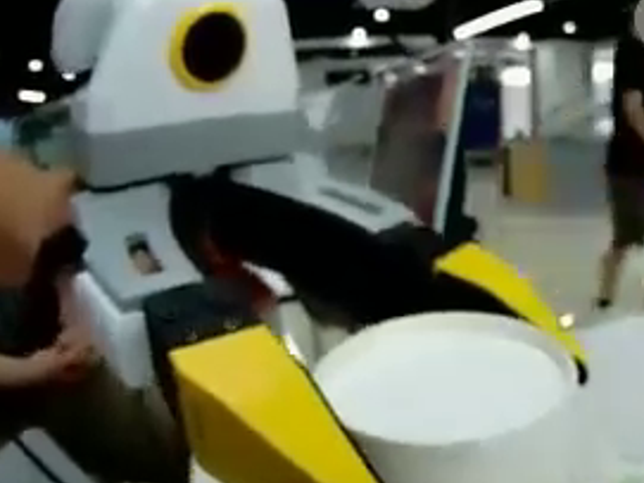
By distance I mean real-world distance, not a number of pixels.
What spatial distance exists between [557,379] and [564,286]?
339.5 centimetres

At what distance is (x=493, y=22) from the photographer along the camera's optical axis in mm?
5034

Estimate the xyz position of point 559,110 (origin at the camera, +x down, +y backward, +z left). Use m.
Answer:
(-1.468, -4.876, -2.472)

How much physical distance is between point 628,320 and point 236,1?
28.78 inches

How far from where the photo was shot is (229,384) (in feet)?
0.28

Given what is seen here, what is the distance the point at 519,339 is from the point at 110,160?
0.13m

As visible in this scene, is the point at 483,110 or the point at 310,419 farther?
the point at 483,110

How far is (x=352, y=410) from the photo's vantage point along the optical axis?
9.0cm

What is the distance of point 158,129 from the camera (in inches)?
5.82

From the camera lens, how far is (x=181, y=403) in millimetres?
92

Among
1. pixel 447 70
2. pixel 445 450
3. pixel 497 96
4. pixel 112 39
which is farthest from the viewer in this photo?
pixel 497 96

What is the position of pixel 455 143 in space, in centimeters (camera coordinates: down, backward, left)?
(-10.8, -52.9, -14.1)

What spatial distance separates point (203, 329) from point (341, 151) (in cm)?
582.0

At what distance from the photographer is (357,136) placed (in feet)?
18.72

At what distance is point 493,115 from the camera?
522.7cm

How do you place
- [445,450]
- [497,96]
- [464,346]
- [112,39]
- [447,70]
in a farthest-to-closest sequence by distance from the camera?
[497,96] > [447,70] > [112,39] > [464,346] > [445,450]

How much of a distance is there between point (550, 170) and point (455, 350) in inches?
198.25

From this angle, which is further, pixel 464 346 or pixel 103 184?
pixel 103 184

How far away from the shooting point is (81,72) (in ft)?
0.49

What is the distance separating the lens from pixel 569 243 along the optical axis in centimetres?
384.3

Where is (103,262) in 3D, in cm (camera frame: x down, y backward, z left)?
(0.4, -12.2, 5.7)

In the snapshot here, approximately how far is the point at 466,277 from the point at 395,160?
60.1cm

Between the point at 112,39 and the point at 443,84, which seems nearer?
the point at 112,39
